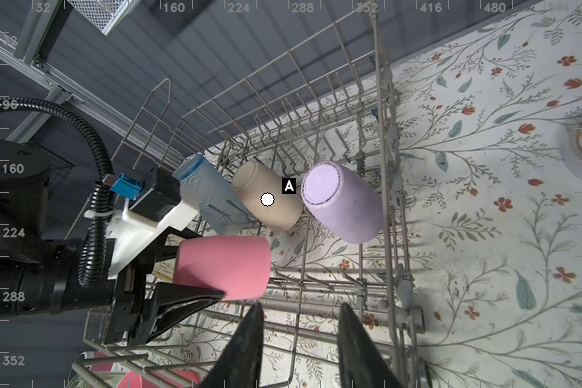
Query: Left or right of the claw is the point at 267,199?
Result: left
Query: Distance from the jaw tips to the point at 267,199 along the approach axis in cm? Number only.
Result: 21.9
